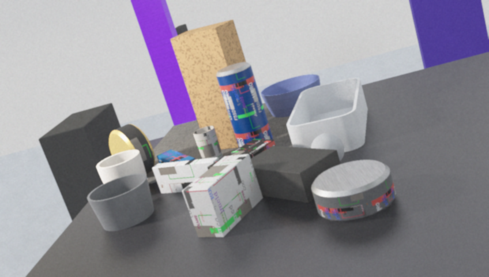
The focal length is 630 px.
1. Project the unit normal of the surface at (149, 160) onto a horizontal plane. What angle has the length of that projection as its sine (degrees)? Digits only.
69
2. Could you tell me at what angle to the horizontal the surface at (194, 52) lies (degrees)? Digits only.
90
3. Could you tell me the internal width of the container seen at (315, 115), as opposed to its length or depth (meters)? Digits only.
0.089
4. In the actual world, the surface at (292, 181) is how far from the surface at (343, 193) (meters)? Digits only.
0.100
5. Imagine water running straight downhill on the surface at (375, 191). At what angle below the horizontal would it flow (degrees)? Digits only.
90
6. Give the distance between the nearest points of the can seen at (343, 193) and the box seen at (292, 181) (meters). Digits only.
0.019
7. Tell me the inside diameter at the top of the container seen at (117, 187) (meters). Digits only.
0.076
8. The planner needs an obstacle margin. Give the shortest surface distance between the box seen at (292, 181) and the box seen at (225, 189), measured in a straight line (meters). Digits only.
0.005
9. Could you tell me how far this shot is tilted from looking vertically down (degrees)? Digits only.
74
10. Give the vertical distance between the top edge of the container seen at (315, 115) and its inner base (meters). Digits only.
0.046
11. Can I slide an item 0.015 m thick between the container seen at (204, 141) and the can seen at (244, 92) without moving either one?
Yes
